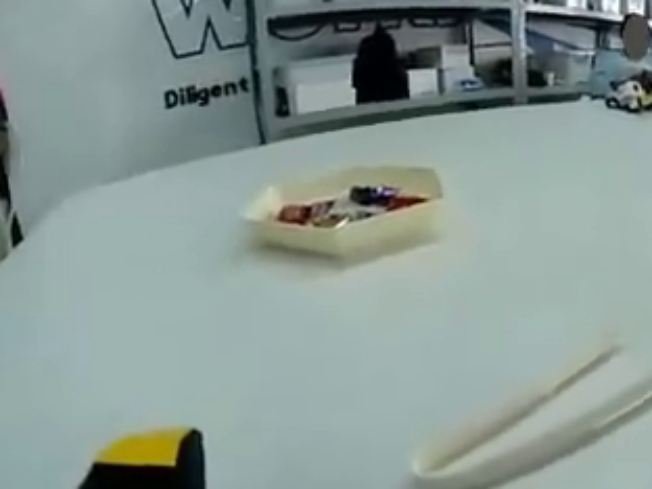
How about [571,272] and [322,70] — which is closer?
[571,272]

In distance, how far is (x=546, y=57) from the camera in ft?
8.426

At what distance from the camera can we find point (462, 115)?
3.574 ft

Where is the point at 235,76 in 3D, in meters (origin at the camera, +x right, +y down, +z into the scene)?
(-0.600, -0.997, 2.534)

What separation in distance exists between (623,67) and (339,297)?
2428 millimetres

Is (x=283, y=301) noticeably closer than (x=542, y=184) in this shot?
Yes

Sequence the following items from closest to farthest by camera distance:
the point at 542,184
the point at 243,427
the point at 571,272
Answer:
the point at 243,427 → the point at 571,272 → the point at 542,184

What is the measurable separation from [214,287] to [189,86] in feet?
7.935

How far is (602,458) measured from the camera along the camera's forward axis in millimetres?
142

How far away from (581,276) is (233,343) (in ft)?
0.818

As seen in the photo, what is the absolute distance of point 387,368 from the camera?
23.5 cm

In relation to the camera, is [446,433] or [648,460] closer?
[648,460]

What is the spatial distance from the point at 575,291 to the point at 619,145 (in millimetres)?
542

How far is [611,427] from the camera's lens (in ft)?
0.507

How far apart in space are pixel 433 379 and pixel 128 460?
167 mm

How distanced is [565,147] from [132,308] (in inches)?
26.56

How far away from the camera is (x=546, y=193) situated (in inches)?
17.72

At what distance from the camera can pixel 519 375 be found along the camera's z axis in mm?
205

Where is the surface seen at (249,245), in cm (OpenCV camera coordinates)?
(-7.9, 0.1, 45.1)

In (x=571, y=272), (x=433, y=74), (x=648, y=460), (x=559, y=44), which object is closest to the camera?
(x=648, y=460)

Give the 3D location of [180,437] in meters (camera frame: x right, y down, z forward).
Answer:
(-0.041, 0.049, 0.105)

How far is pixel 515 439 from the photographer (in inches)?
6.61

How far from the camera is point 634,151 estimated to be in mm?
574
